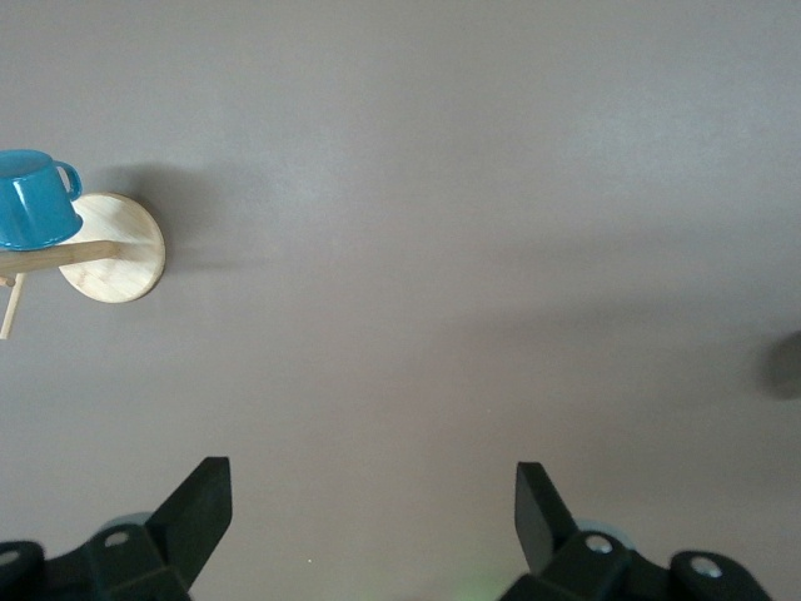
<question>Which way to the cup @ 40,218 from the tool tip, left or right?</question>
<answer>left</answer>
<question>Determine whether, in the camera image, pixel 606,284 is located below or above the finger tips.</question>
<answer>above</answer>
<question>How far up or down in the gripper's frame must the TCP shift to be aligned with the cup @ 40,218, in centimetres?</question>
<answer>11.7cm up</answer>
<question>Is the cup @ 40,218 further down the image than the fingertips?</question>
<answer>no</answer>
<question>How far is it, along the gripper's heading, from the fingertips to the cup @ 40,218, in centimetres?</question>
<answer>around 28.5cm</answer>
